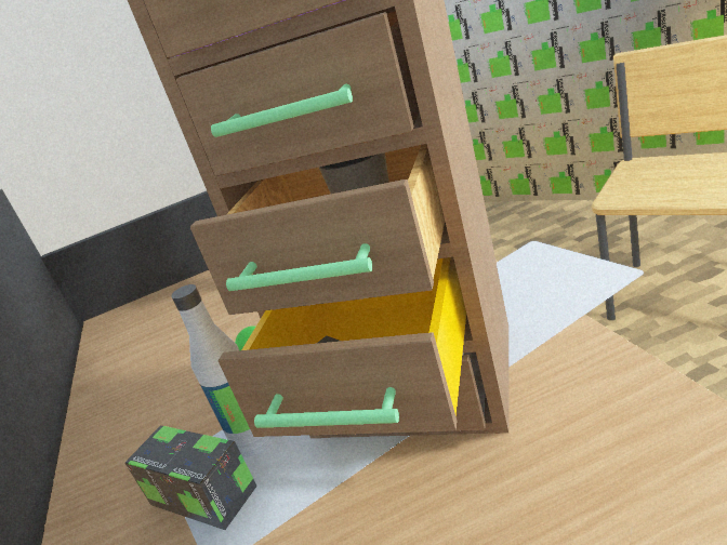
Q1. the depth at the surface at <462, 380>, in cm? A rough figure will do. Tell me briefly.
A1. 62 cm or so.

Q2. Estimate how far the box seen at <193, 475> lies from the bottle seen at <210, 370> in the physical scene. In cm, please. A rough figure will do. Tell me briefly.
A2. Looks like 12 cm.

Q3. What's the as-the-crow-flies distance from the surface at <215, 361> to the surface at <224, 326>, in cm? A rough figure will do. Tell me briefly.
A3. 39 cm or so.

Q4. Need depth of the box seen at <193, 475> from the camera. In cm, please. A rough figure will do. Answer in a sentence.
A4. It's about 62 cm away.

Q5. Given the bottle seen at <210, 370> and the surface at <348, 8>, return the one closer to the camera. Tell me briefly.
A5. Looks like the surface at <348, 8>.

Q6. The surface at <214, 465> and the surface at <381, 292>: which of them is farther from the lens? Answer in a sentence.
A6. It's the surface at <214, 465>.

